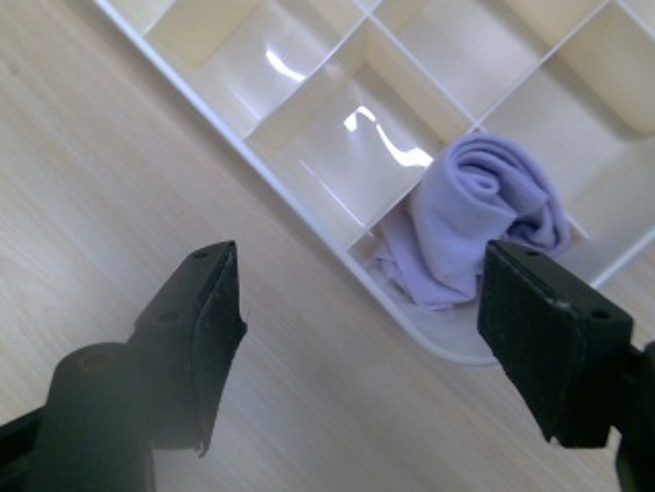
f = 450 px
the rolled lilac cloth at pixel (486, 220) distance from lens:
149 millimetres
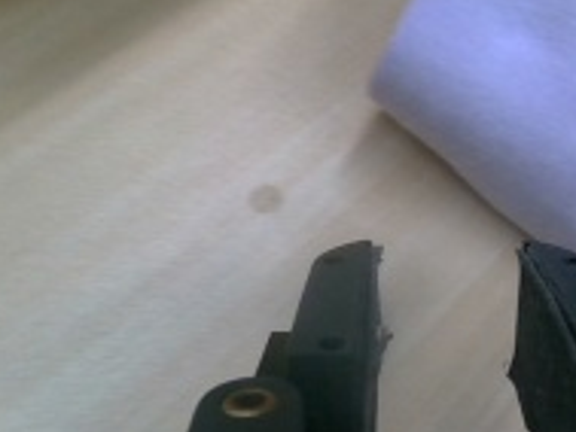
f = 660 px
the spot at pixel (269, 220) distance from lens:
137 millimetres
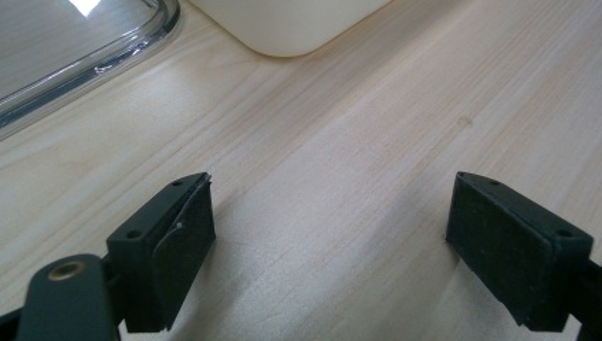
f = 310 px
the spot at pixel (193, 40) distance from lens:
147 millimetres
